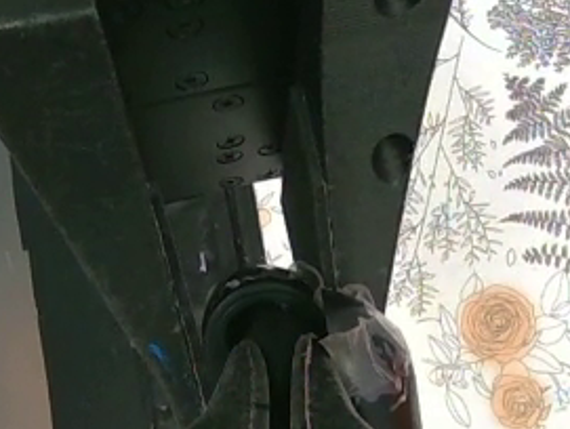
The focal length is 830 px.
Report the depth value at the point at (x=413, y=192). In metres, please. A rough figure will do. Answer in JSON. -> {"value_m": 0.45}
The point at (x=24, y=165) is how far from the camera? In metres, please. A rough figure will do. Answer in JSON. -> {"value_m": 0.13}
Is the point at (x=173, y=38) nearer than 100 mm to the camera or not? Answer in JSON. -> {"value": false}
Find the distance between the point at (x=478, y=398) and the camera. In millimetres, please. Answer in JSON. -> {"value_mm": 419}
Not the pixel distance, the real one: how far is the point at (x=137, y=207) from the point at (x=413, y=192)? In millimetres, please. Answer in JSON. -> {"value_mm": 324}
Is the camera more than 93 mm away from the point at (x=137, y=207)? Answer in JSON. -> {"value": true}
